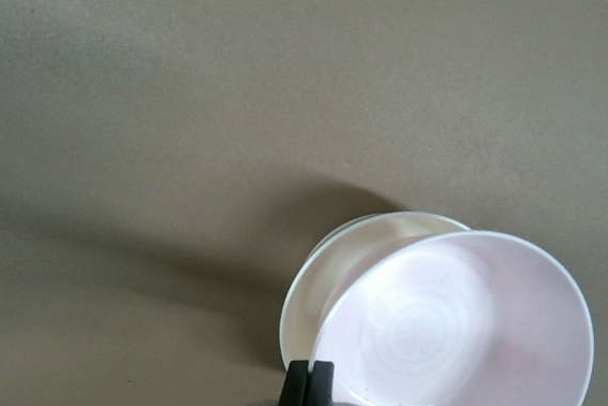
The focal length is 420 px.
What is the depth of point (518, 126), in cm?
22.8
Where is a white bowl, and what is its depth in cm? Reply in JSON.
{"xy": [319, 277], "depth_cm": 22.5}
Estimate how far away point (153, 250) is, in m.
0.216
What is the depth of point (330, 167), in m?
0.218
